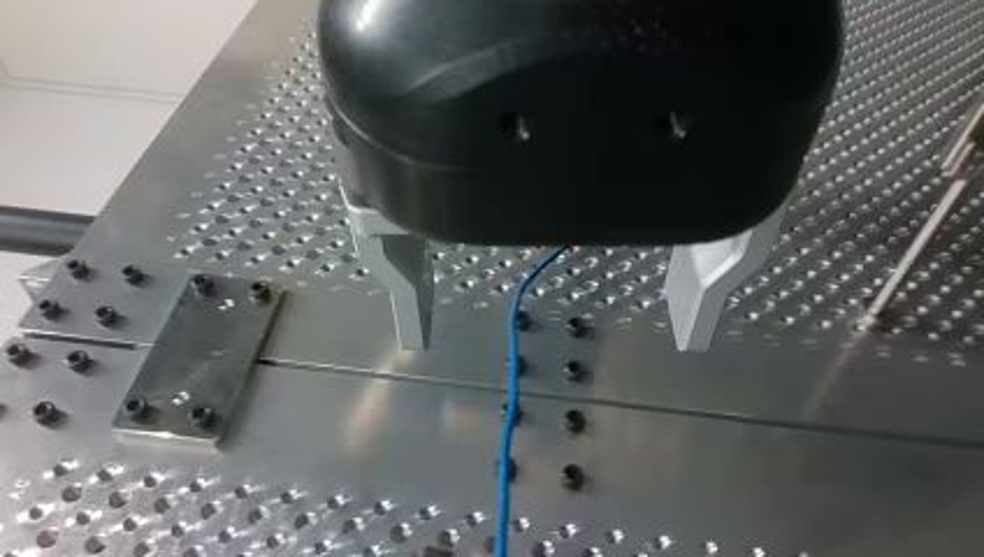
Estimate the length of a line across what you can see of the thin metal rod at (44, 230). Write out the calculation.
True size ≈ 2.7 cm
Endpoints: (42, 253), (46, 211)
Size in pixels = √((46 − 42)² + (253 − 211)²) = 42 px
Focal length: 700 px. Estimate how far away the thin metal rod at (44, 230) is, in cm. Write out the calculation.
Distance from the camera = focal length × true size ÷ size in pixels = 700 × 2.7 ÷ 42 = 45.0 cm
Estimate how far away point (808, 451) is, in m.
0.34
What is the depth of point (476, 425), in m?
0.34
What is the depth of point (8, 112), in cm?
160.1
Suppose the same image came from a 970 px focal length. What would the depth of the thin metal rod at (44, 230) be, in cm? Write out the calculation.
Distance from the camera = focal length × true size ÷ size in pixels = 970 × 2.7 ÷ 42 = 62.4 cm
